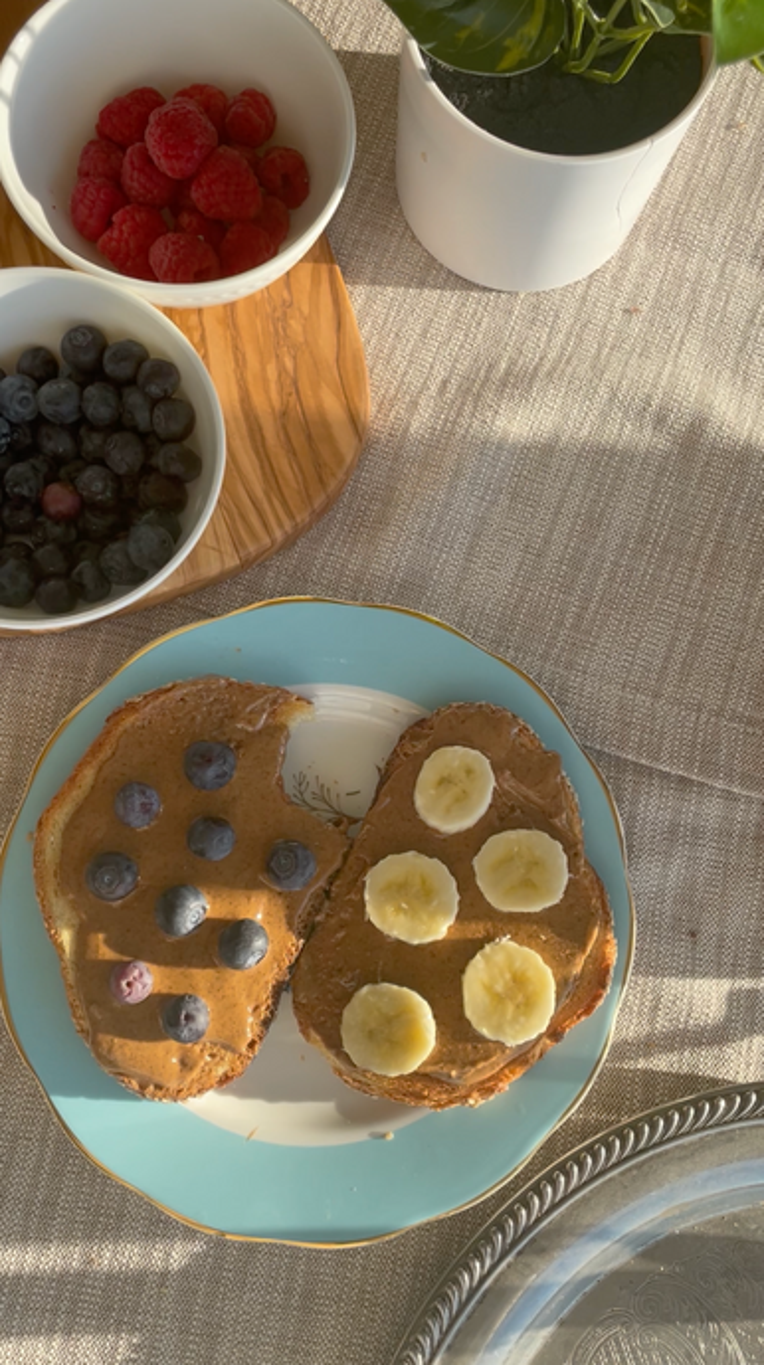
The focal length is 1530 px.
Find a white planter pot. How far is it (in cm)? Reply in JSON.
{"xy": [519, 192], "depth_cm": 44.3}
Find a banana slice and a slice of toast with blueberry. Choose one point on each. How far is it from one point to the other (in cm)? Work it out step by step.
Banana slice: at (507, 992), depth ≈ 48.4 cm
Slice of toast with blueberry: at (181, 883), depth ≈ 48.9 cm
Gap across the image ≈ 10.9 cm
Depth gap = 48.9 - 48.4 = 0.5 cm
Straight-line distance = √(gap across the image² + depth gap²) = √(10.9² + 0.5²) = 10.9 cm
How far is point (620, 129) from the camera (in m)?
0.43
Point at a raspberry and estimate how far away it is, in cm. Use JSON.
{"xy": [181, 139], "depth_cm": 45.9}
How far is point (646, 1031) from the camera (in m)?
0.52
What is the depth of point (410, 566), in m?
0.52
